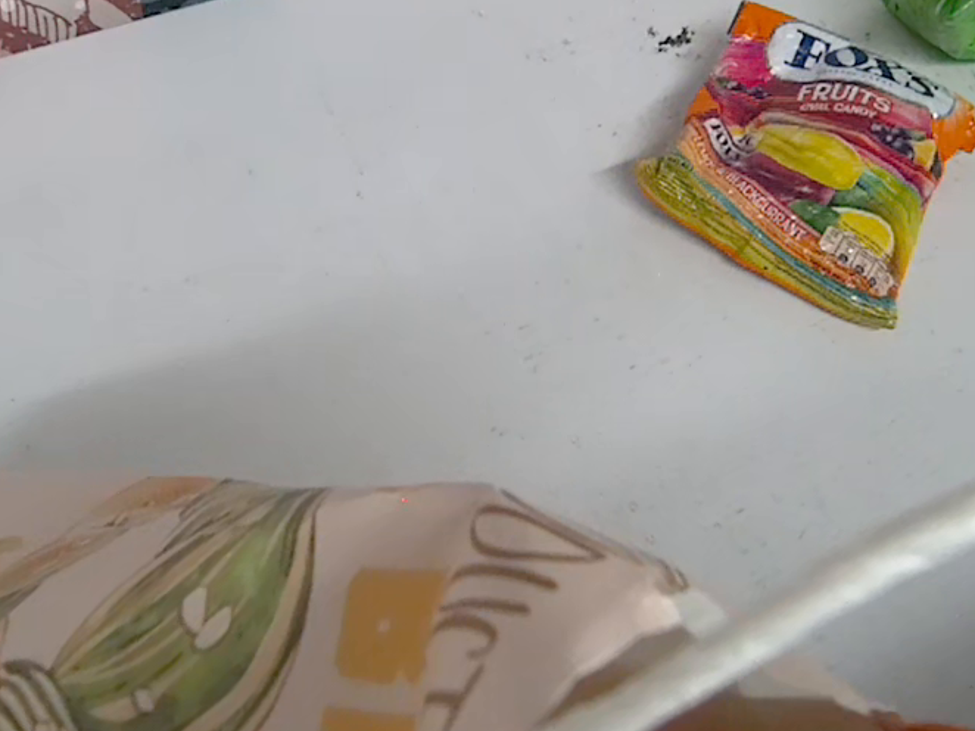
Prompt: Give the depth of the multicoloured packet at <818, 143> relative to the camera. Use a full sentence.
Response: The z-distance from the camera to the multicoloured packet at <818, 143> is 467 millimeters.

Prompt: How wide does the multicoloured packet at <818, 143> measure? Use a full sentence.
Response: Width-wise, the multicoloured packet at <818, 143> comes in at 114 millimeters.

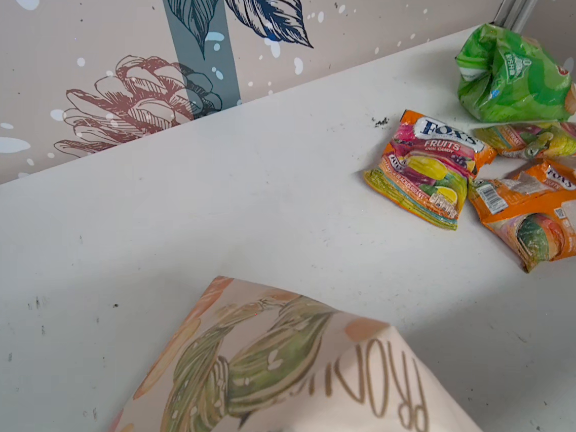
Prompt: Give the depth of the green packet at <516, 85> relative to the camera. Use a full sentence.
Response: The z-distance from the camera to the green packet at <516, 85> is 470 millimeters.

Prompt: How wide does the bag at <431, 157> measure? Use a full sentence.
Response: Width-wise, the bag at <431, 157> comes in at 115 millimeters.

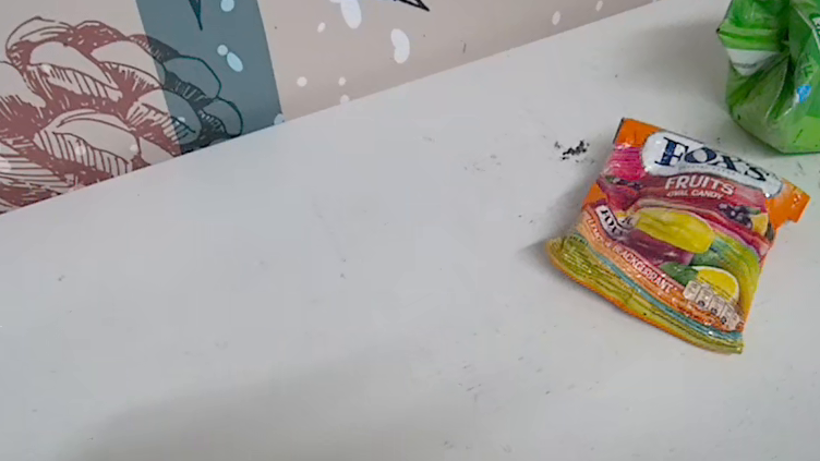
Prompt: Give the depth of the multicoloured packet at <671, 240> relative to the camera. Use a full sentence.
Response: The z-distance from the camera to the multicoloured packet at <671, 240> is 457 millimeters.

